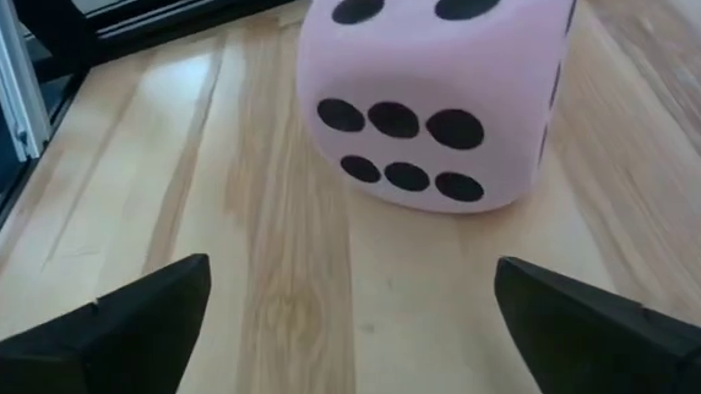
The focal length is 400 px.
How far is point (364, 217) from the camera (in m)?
0.173
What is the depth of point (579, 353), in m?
0.078
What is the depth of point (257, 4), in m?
0.311
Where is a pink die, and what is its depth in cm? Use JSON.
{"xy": [430, 55], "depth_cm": 10.4}
